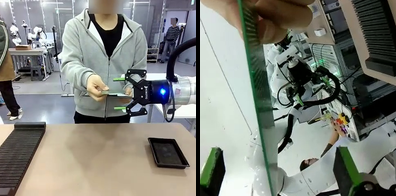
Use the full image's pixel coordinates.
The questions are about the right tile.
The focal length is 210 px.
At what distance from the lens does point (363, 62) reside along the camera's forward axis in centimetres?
81.8

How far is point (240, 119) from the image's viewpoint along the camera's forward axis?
5.405 meters

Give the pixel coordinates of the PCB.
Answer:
(260, 93)

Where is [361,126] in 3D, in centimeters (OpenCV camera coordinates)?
(65.3, 29.1, 207.5)

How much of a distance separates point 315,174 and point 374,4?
58.7 centimetres

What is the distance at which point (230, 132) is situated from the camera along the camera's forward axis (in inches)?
209.48

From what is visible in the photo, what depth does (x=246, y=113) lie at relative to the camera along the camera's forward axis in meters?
5.498

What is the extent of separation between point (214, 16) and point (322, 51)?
3835 millimetres

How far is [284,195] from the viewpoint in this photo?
71.8cm

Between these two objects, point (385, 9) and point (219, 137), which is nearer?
point (385, 9)

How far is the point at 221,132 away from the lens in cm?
523.4

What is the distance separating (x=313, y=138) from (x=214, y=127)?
102.97 inches

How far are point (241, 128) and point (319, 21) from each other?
4.351 m

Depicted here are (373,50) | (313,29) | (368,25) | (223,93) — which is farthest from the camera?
(223,93)

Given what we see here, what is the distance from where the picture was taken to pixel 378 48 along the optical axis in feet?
2.012

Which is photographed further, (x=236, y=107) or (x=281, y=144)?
(x=236, y=107)

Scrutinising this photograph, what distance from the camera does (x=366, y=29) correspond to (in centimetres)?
62.7

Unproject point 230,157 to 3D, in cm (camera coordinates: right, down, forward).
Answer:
(-178.6, 163.1, 528.3)
